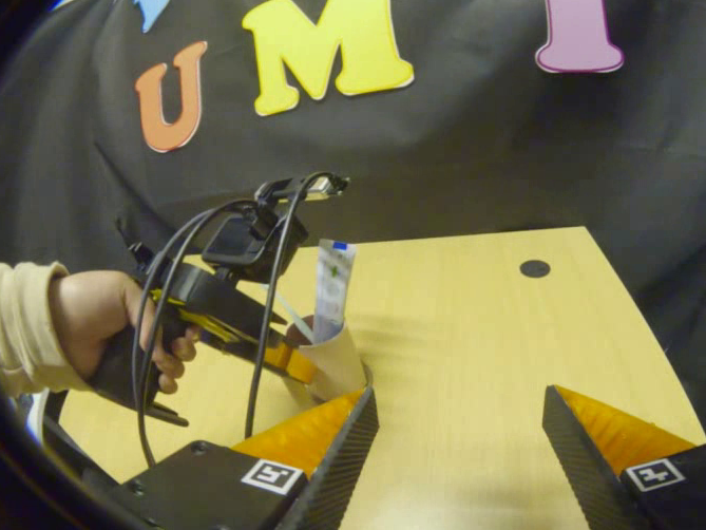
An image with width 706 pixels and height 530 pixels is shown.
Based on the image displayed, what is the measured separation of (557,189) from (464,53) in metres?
0.341

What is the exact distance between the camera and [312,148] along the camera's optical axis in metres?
0.665

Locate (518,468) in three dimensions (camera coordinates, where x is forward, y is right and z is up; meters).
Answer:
(0.250, 0.140, -0.235)

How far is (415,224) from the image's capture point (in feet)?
2.259

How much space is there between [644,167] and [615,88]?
18.6cm

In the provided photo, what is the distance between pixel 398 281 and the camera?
1.943 feet

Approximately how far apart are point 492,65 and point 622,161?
0.315 metres

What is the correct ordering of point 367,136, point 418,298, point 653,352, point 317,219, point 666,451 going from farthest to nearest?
point 317,219, point 367,136, point 418,298, point 653,352, point 666,451

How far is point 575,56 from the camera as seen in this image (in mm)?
362

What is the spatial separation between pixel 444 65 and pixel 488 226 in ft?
1.214

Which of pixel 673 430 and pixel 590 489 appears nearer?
pixel 590 489

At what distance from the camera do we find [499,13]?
375 mm

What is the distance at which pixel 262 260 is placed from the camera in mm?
287

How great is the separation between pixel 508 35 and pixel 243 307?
0.579 metres

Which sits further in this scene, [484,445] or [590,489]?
[484,445]

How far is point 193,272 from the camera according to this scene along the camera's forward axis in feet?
0.788

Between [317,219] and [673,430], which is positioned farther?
[317,219]

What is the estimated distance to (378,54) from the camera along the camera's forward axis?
0.508 m

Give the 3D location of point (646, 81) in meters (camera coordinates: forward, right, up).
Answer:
(0.332, 0.471, 0.370)

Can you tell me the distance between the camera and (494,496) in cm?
23.3

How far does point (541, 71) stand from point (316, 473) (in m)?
0.623

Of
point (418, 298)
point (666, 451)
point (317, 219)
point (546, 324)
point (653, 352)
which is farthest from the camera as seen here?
point (317, 219)

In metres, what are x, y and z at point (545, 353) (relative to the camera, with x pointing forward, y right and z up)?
(0.362, 0.232, -0.132)
